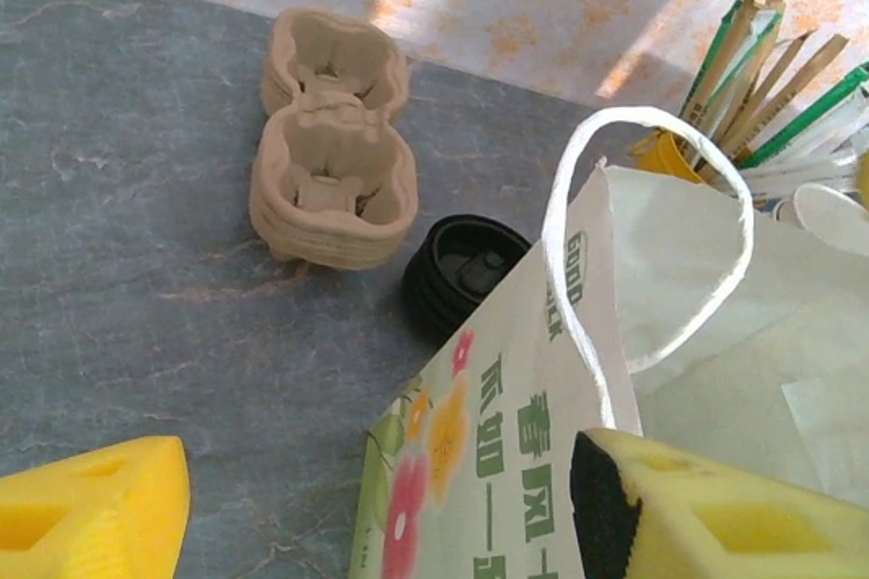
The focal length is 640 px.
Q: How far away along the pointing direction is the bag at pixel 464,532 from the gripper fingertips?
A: 8.6 cm
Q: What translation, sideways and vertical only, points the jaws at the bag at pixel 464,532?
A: right by 3.1 cm / down by 12.2 cm
